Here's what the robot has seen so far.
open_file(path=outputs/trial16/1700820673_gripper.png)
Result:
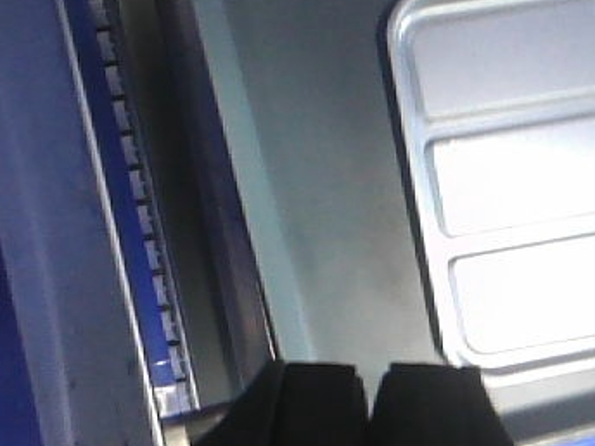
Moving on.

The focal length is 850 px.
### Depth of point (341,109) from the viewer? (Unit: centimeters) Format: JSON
{"estimate_cm": 30}

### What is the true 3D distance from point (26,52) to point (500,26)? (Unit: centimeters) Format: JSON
{"estimate_cm": 16}

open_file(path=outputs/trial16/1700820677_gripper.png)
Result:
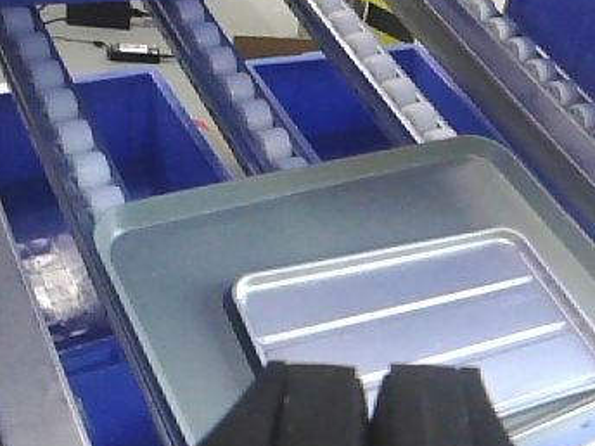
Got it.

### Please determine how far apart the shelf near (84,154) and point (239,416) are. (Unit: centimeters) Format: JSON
{"estimate_cm": 54}

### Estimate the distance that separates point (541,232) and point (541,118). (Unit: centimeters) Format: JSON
{"estimate_cm": 14}

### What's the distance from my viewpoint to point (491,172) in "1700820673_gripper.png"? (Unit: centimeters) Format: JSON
{"estimate_cm": 30}

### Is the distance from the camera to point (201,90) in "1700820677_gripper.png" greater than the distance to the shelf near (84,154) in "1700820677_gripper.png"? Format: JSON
{"estimate": true}

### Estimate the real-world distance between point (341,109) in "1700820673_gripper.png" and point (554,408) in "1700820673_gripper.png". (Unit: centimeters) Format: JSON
{"estimate_cm": 13}

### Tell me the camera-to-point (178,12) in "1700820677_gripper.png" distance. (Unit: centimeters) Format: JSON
{"estimate_cm": 77}

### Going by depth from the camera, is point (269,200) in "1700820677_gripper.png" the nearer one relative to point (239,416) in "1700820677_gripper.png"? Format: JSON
{"estimate": false}

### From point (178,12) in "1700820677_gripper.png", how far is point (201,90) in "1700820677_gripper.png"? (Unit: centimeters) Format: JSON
{"estimate_cm": 8}

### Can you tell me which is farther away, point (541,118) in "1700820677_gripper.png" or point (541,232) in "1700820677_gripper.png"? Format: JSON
{"estimate": "point (541,118) in \"1700820677_gripper.png\""}

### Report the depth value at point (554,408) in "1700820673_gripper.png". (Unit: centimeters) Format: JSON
{"estimate_cm": 28}

